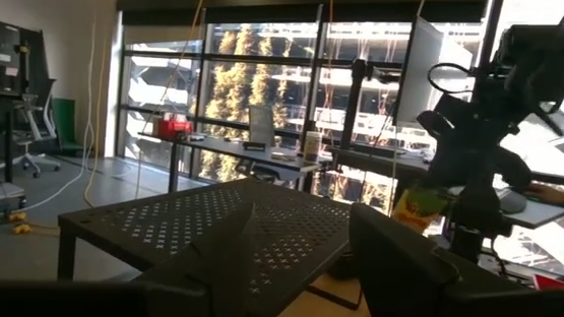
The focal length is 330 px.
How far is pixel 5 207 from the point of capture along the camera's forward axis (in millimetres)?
2482

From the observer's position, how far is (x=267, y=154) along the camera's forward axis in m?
2.377

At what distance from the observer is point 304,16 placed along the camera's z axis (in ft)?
11.088

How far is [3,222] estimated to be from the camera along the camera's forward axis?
7.529ft

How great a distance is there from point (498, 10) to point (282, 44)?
6.383 feet

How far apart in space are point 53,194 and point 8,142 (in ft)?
1.972

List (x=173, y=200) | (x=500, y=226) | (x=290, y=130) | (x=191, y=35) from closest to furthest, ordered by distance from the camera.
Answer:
(x=173, y=200) < (x=500, y=226) < (x=290, y=130) < (x=191, y=35)

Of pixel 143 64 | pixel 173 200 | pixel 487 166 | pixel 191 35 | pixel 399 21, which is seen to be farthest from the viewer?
pixel 143 64

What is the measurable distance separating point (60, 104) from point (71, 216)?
4.893 metres

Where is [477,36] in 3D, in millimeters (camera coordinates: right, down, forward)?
(1660, -1043, 2840)

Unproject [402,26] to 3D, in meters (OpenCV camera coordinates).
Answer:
(1.083, -1.181, 2.981)

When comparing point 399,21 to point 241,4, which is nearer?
point 399,21

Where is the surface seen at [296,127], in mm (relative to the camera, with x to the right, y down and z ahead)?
(147, -328, 3505)

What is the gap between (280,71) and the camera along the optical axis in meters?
3.555

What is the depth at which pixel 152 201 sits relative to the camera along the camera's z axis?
0.376 meters

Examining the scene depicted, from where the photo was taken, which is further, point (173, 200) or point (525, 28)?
point (525, 28)

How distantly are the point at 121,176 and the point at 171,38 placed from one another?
6.067 feet

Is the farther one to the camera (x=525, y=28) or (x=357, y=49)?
(x=357, y=49)

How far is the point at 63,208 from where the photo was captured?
271.0cm

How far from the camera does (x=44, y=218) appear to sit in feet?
8.100

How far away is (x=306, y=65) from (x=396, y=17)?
3.099 feet

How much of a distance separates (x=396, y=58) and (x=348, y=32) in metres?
0.543

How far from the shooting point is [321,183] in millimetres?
2692
